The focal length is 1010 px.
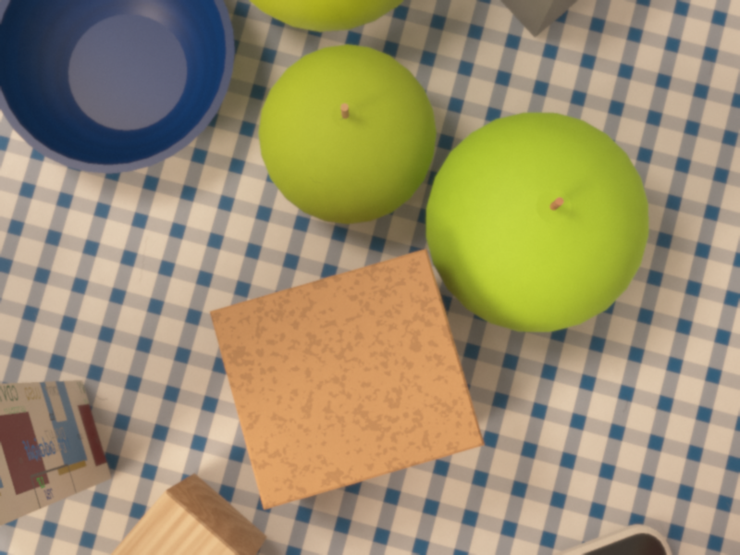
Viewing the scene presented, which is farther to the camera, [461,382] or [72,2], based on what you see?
[72,2]

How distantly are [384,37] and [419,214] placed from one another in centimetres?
7.1

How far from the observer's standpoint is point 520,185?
0.32 metres

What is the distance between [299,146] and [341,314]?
6.0cm

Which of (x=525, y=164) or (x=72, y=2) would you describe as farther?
(x=72, y=2)

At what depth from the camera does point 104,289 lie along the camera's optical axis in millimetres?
385

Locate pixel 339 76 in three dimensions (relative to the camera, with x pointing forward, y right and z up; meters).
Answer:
(0.335, -0.010, 0.067)

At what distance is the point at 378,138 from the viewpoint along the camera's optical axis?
1.091 ft

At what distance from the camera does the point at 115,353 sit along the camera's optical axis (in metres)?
0.38

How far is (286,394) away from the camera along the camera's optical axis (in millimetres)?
314

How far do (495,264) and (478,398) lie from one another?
0.255 ft

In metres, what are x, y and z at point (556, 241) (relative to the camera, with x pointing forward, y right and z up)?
(0.316, 0.059, 0.011)

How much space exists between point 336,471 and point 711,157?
7.62 inches

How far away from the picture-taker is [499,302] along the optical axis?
12.98 inches

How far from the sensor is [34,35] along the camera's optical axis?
14.92 inches

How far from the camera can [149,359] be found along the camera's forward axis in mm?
383

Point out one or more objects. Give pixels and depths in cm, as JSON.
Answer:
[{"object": "bowl", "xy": [113, 77], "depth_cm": 38.8}]
